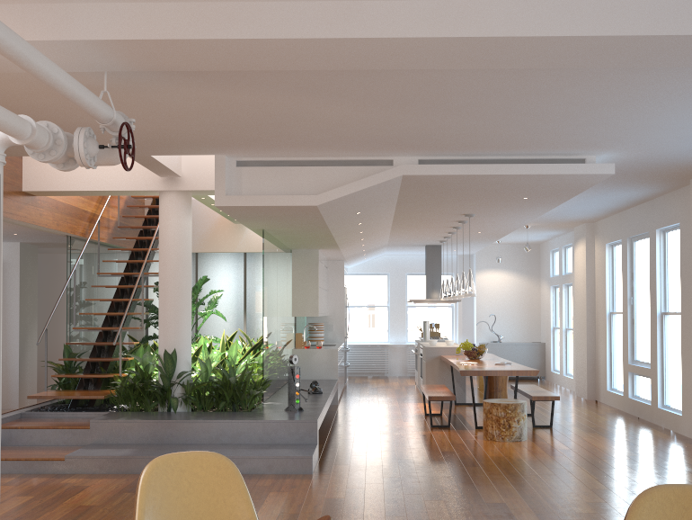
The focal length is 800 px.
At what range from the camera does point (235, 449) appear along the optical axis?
22.9 feet

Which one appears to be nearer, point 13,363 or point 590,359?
point 13,363

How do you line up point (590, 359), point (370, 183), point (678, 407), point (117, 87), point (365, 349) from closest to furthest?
point (117, 87), point (370, 183), point (678, 407), point (590, 359), point (365, 349)

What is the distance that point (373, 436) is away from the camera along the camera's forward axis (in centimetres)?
859

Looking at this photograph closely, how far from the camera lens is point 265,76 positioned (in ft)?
15.1

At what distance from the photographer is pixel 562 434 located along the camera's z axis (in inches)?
341

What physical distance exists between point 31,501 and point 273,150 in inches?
129

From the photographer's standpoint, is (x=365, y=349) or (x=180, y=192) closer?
(x=180, y=192)

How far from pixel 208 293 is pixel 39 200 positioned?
10.8 ft

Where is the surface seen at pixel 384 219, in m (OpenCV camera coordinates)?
(0.47, -0.50, 9.73)

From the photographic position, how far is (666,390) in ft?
30.6

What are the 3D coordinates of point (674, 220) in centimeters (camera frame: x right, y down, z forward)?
(369, -44, 893)

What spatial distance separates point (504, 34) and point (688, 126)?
2767 millimetres

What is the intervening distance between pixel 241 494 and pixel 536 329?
13.3 metres

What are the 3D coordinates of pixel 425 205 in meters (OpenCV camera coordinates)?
(0.88, -0.60, 8.81)

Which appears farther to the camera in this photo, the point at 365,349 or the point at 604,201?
the point at 365,349

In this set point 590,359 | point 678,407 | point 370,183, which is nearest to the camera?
point 370,183

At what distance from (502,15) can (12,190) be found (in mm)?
5766

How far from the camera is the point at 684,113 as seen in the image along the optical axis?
5.46m

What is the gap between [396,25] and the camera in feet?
12.2

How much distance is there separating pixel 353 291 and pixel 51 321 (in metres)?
6.45

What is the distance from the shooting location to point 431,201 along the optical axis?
8.51m

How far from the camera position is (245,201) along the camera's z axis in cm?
687
